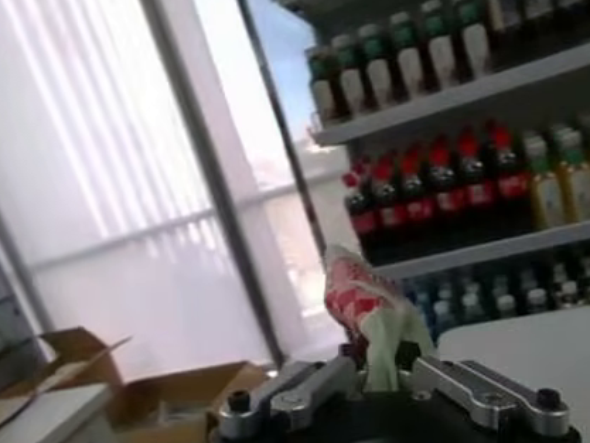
Which of pixel x=461, y=150 and pixel x=143, y=143 is the camera farther from?
Pixel x=143, y=143.

Guess how far pixel x=541, y=48 is from the lens. Measure in feet.
3.1ft.

Give the depth of pixel x=454, y=99 relative to the camera. Measure in feet.
3.3ft.

